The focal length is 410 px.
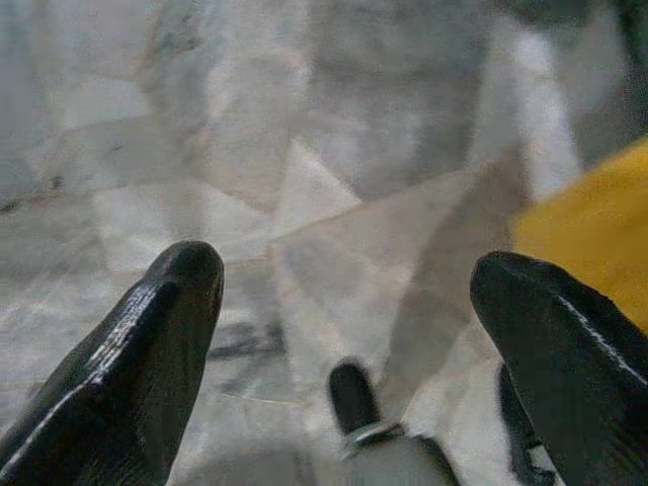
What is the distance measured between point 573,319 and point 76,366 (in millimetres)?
77

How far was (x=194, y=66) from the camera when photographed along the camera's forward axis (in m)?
0.75

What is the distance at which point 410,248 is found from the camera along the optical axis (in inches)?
27.23

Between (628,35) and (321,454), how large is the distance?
1.01 meters

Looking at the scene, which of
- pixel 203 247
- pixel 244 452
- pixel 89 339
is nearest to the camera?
pixel 89 339

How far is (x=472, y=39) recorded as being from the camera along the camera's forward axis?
0.83 meters

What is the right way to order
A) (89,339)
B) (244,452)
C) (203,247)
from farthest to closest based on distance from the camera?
(244,452) → (203,247) → (89,339)

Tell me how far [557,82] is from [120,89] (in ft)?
2.85

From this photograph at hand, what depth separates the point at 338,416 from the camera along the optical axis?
1.421 feet

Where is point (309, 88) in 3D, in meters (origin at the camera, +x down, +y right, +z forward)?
(-0.274, -0.032, 0.727)

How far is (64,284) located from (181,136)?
0.33 m

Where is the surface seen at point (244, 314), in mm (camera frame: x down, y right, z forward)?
(120, -138, 687)

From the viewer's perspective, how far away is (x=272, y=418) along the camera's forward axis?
2.189ft

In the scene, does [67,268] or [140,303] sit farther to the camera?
[67,268]

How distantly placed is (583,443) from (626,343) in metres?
0.02

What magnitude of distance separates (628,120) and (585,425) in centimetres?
98.9

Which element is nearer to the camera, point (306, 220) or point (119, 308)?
point (119, 308)

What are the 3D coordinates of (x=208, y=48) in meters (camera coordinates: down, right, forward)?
(-0.357, -0.218, 0.747)

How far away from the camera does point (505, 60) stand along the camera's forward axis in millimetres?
828

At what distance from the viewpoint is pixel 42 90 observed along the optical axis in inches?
32.39

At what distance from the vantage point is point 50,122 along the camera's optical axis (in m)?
0.81

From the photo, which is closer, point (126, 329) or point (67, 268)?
point (126, 329)

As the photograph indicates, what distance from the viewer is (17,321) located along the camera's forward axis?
70.7cm
